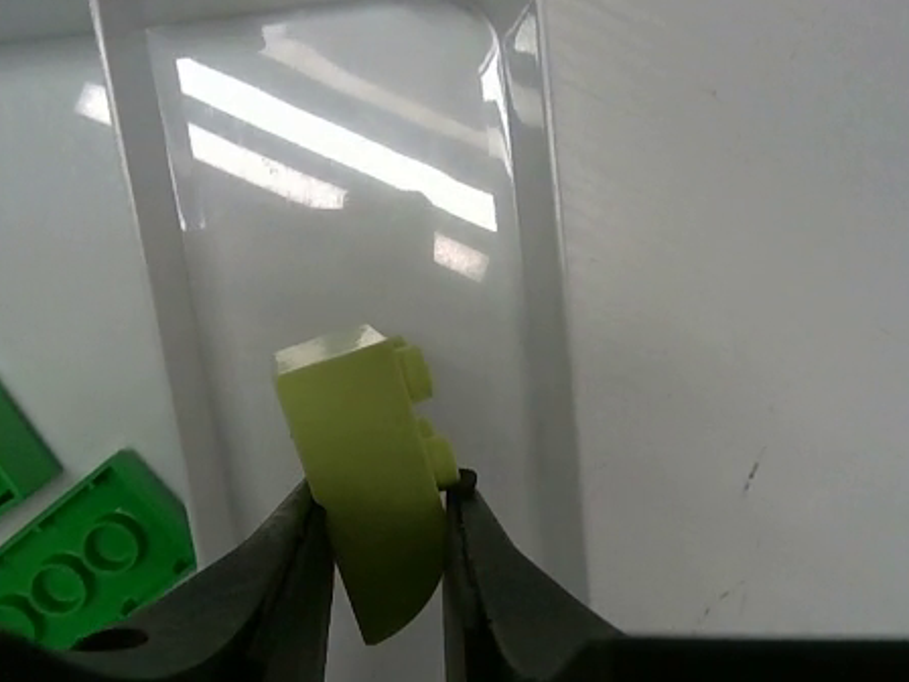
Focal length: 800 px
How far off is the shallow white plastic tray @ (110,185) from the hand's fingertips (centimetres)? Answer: Roughly 9.5 centimeters.
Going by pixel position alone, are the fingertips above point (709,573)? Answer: Yes.
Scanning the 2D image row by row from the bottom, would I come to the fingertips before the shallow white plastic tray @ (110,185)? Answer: Yes.
